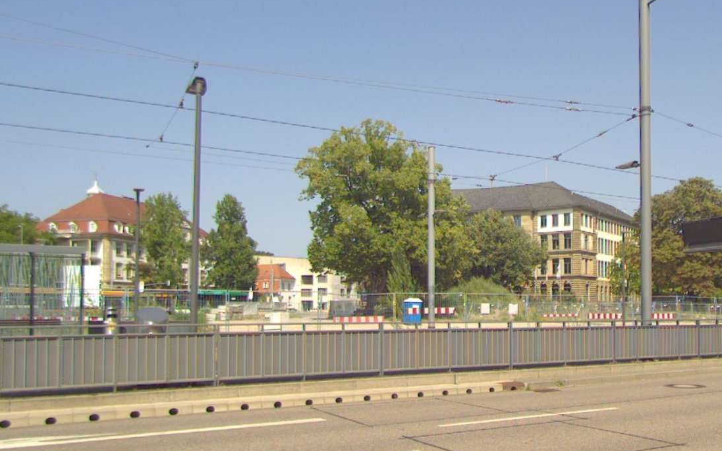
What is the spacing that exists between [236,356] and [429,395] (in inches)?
126

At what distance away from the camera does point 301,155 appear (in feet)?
227

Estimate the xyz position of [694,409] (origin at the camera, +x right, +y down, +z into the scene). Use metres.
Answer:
(4.51, 2.37, 8.13)

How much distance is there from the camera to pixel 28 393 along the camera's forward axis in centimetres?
951

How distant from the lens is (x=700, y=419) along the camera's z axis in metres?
7.33

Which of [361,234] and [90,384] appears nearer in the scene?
[90,384]

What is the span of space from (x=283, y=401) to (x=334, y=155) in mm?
63654

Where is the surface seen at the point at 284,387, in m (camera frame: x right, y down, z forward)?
(-1.24, 2.55, 10.72)

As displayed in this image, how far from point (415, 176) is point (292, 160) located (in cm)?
1276

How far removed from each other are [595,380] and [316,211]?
59510mm

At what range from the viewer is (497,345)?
12572 millimetres

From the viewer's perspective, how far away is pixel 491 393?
34.9 feet

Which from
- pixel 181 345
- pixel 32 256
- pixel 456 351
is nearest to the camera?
pixel 181 345

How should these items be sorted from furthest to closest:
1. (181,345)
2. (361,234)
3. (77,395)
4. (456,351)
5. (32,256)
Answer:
(361,234) > (32,256) > (456,351) > (181,345) > (77,395)

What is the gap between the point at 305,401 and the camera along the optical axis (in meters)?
10.3

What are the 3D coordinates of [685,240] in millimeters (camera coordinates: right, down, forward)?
(9196, 354, 17441)

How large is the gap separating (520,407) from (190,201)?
5.90 metres

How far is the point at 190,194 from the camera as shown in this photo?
421 inches

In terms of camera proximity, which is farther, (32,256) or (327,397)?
(32,256)

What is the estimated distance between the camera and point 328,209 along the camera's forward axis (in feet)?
237

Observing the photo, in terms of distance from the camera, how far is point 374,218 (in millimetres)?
70272

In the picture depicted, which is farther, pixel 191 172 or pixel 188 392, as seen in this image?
pixel 191 172

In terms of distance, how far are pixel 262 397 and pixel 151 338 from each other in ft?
6.04
